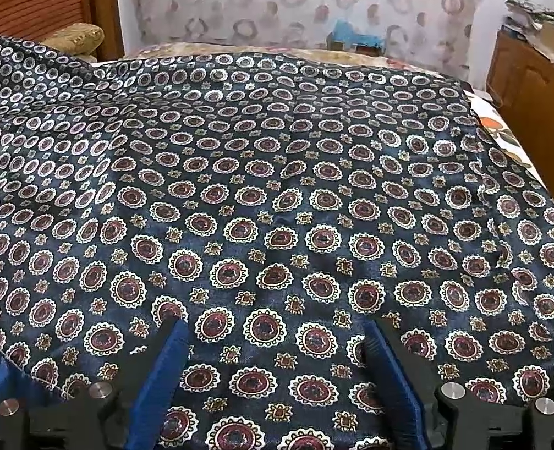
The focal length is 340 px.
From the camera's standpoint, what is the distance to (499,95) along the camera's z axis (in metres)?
1.617

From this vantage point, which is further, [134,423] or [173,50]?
[173,50]

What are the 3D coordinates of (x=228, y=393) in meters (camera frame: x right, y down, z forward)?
(-0.015, 0.053, 0.101)

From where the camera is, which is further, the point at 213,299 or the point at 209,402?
the point at 213,299

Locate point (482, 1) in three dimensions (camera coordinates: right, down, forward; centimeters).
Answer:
(119.9, -132.9, 145.1)

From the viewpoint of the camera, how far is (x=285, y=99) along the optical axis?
0.265 m

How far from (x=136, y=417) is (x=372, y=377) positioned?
73 millimetres

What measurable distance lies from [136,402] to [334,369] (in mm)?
65

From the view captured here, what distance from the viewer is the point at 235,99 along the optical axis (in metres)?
0.269

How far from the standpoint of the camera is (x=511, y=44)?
141.9 centimetres

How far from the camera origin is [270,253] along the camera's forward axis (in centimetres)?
14.9

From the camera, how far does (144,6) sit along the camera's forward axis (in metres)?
1.823

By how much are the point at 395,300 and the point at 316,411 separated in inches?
2.25

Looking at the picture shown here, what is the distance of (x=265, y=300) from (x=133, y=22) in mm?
2438

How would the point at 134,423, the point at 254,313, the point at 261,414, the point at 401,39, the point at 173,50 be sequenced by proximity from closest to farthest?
the point at 134,423
the point at 261,414
the point at 254,313
the point at 173,50
the point at 401,39

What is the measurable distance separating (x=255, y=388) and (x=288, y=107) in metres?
0.208

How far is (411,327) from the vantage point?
0.392 ft

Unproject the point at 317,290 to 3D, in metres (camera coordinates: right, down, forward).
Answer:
(0.016, 0.025, 0.133)

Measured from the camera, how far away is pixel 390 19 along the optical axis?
1672mm

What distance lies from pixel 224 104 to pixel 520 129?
1775 mm

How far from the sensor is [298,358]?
11.1 centimetres

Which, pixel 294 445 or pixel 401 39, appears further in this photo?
pixel 401 39

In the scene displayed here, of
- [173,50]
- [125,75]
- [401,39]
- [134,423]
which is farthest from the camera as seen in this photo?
[401,39]
